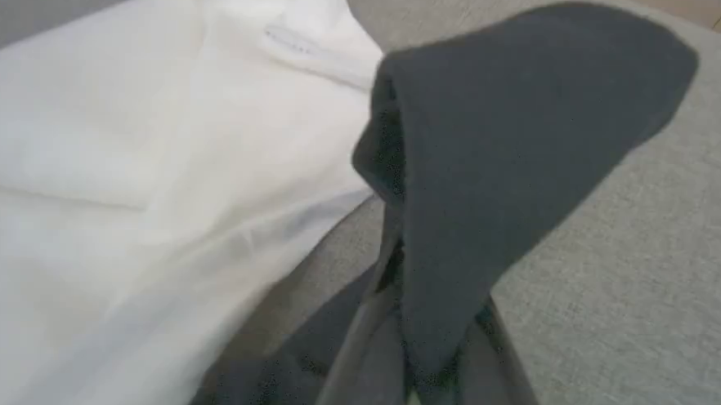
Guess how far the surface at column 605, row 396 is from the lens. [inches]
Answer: ~5.0 in.
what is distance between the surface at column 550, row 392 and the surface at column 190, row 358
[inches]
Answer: ~4.6 in.
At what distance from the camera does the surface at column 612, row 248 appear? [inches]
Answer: ~5.8 in.
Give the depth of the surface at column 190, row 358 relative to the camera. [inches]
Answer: ~5.2 in.
